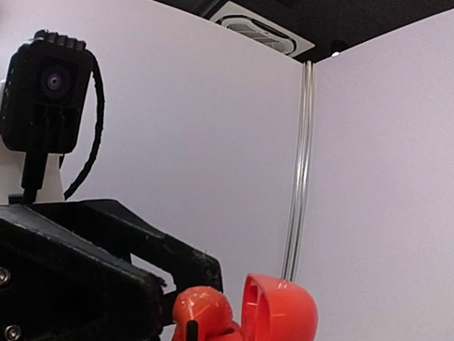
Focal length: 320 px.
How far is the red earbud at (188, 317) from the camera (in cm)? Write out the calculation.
Actual size ~ 1.3 cm
Endpoints: (173, 307), (214, 335)
Size in the image = sqrt((214 - 173)**2 + (335 - 307)**2) = 50 px
Distance from the camera = focal length * actual size / size in the image = 320 * 1.3 / 50 = 8.3 cm
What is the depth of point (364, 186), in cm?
72.3
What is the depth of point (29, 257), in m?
0.09
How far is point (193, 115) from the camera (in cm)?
77.1
